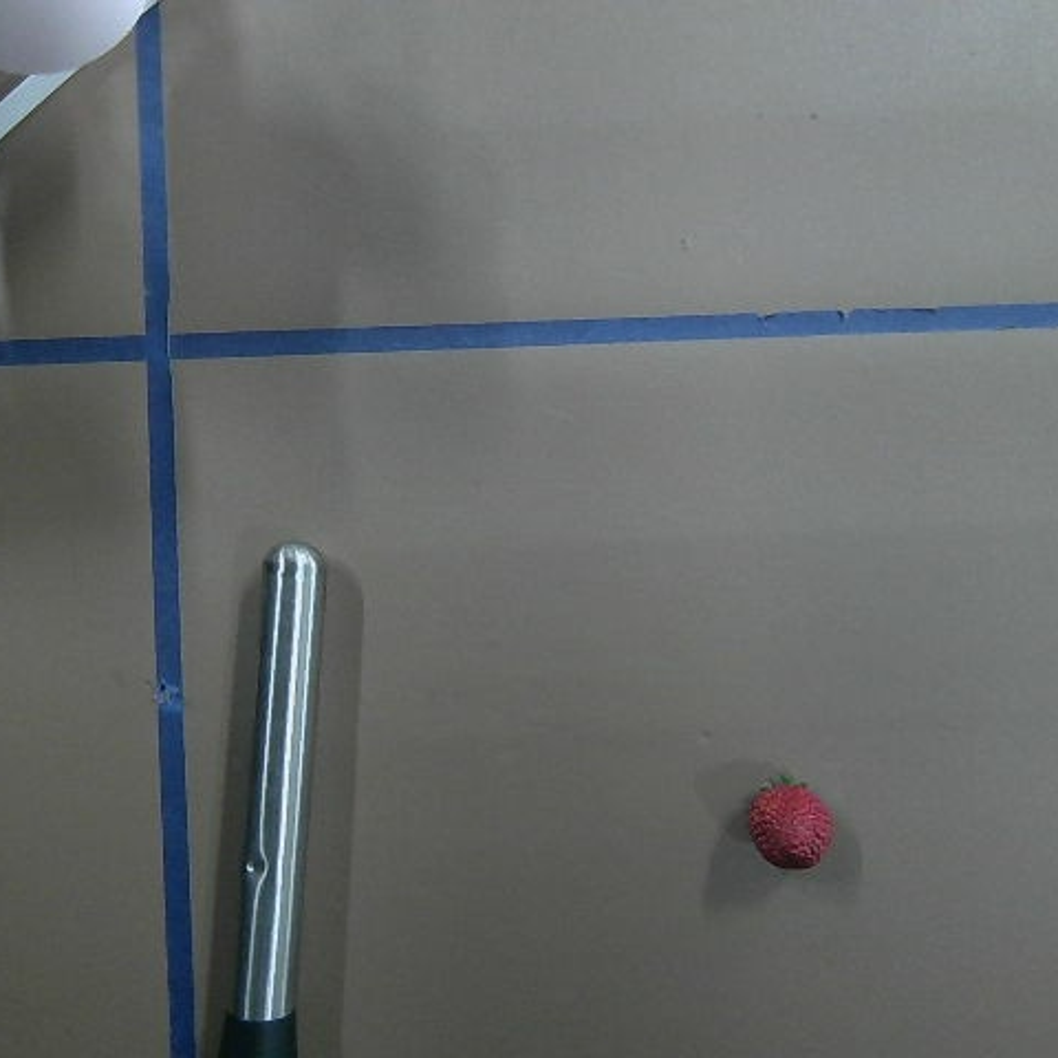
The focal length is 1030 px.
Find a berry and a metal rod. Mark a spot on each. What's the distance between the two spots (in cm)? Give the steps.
Berry: at (790, 821), depth ≈ 36.9 cm
Metal rod: at (276, 843), depth ≈ 37.3 cm
Difference in the image plane ≈ 18.6 cm
Depth difference = 37.3 - 36.9 = 0.4 cm
Distance = √(difference in the image plane² + depth difference²) = √(18.6² + 0.4²) = 18.6 cm
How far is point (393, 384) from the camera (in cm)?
39.6
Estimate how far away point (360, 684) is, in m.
0.393
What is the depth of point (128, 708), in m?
0.392
